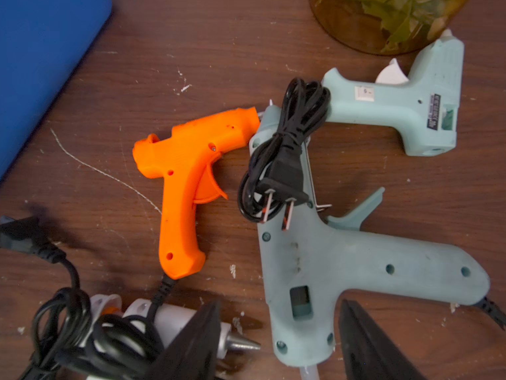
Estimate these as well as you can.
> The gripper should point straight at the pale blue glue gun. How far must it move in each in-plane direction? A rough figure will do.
9 cm to the right, 6 cm up
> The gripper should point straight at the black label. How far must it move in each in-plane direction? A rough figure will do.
12 cm to the right, 6 cm up
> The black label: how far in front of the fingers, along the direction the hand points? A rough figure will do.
12 cm
